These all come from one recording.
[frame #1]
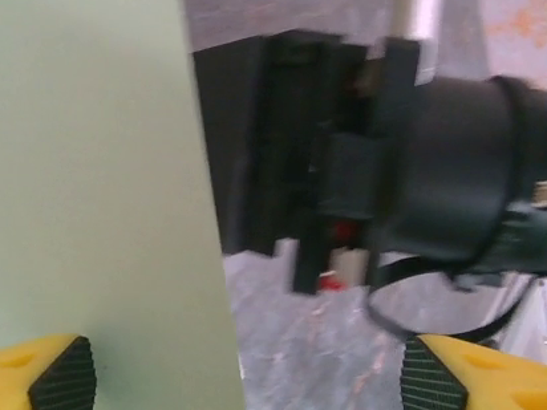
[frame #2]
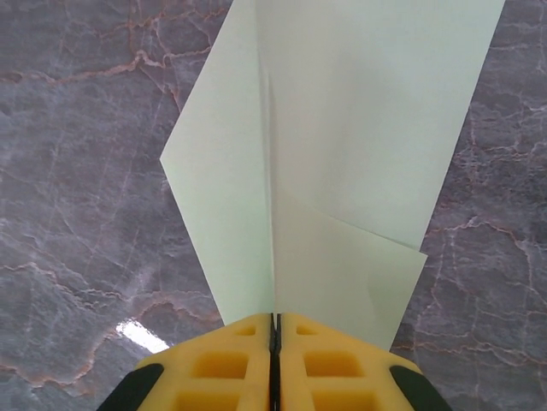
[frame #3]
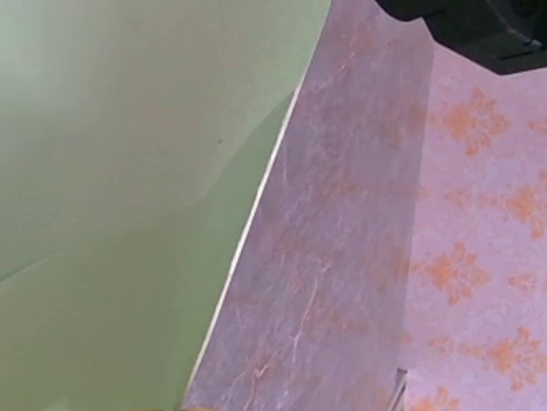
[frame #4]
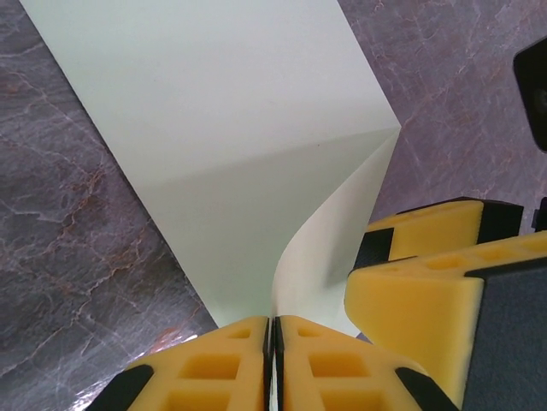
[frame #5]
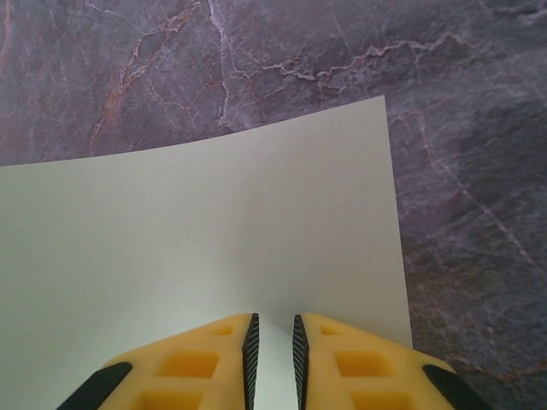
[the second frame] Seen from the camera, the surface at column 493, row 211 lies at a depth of 104mm.
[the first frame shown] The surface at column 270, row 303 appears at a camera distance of 259mm.
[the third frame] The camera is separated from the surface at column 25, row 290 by 87mm.
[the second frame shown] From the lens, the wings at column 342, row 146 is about 114mm away.
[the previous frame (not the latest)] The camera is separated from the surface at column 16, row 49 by 99mm.
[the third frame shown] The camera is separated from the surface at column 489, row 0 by 114mm.
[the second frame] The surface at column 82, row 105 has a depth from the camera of 134mm.
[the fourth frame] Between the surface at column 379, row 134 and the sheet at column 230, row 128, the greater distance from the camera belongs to the surface at column 379, row 134.
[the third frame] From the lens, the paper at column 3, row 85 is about 79mm away.
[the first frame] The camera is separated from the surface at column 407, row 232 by 148mm.
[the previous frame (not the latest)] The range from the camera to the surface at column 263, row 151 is 144mm.
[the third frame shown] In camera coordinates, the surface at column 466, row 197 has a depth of 639mm.
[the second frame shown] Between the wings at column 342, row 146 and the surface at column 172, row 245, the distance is 69mm.
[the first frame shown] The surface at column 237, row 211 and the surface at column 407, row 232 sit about 47mm from each other.
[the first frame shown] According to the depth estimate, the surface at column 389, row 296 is 359mm from the camera.
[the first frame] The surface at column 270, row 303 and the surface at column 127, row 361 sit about 165mm from each other.
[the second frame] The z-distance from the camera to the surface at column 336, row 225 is 111mm.
